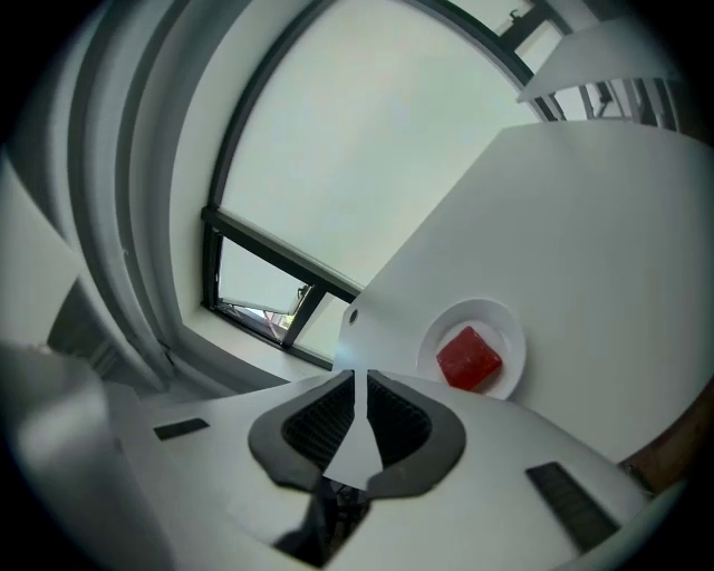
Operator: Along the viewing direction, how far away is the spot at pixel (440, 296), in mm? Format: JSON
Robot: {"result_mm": 274}
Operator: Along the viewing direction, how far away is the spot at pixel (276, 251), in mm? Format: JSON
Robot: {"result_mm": 862}
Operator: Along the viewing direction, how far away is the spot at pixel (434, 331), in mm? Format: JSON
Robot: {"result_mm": 228}
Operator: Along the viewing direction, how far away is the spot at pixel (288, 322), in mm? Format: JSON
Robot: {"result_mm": 1530}
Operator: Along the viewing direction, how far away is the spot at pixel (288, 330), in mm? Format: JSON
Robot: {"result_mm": 1275}
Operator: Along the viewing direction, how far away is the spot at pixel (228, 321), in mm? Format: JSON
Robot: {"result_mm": 1241}
